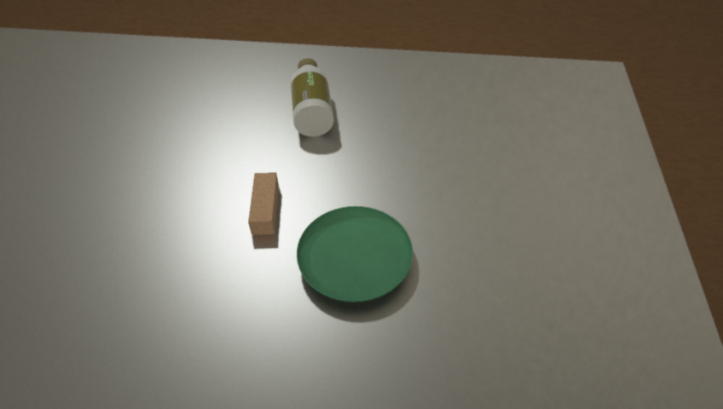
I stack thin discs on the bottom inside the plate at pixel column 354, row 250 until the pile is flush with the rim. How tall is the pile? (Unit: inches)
About 0.5 inches
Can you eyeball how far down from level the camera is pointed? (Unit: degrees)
About 49 deg
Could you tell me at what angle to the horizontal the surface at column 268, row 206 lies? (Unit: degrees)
About 1 deg
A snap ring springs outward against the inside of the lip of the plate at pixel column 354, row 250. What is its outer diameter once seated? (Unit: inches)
About 5.1 inches
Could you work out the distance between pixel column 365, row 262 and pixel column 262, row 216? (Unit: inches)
About 5.3 inches
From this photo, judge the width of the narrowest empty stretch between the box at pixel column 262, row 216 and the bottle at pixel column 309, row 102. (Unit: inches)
About 3.6 inches
